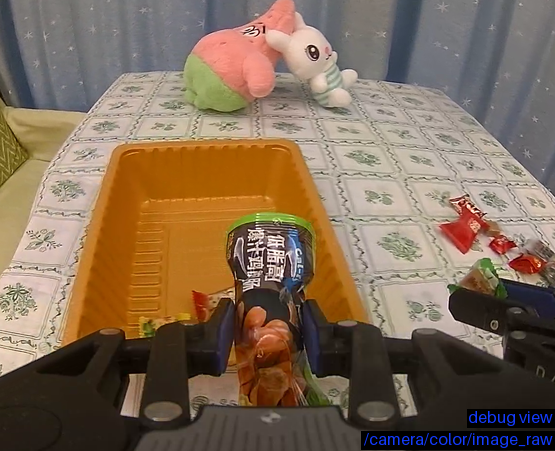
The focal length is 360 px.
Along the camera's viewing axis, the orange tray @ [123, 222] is 34.7 cm out.
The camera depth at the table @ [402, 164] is 52.0 cm.
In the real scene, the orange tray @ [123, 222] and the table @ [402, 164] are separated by 39.5 cm, point to point.
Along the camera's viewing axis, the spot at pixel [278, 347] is 12.6 cm out.
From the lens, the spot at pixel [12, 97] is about 102.6 cm away.
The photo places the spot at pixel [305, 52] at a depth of 56.6 cm.
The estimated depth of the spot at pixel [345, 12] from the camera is 75.4 cm.
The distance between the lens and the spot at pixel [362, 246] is 39.6 cm.
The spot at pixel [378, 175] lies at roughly 49.5 cm from the camera.
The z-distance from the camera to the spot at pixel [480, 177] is 52.5 cm.
